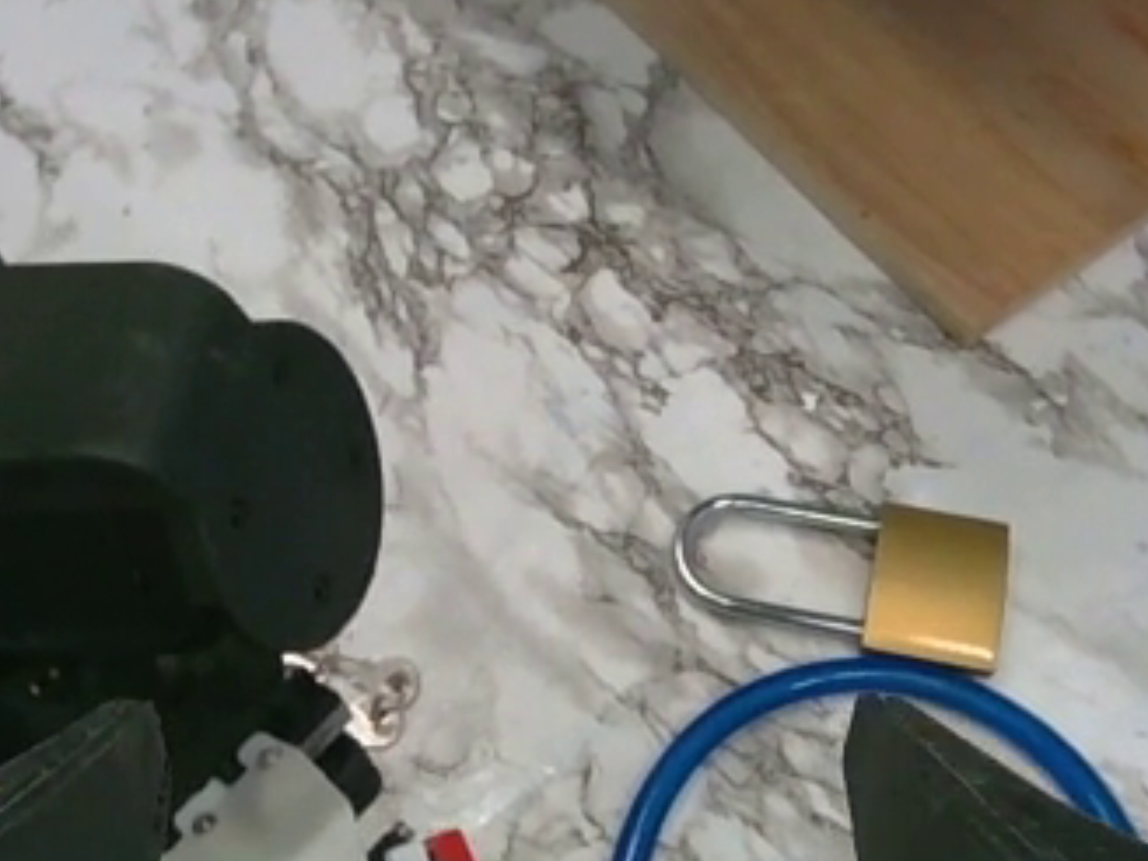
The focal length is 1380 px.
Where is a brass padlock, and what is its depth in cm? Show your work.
Position in the image: (943, 561)
Edge pixels: (677, 537), (1007, 600)
Apparent size = sqrt((1007 - 677)**2 + (600 - 537)**2) = 336 px
True size ~ 11.5 cm
Depth = focal length * true size / apparent size = 1380 * 11.5 / 336 = 47.2 cm
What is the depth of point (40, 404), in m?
0.20
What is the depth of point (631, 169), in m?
0.57
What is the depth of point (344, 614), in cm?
24.9
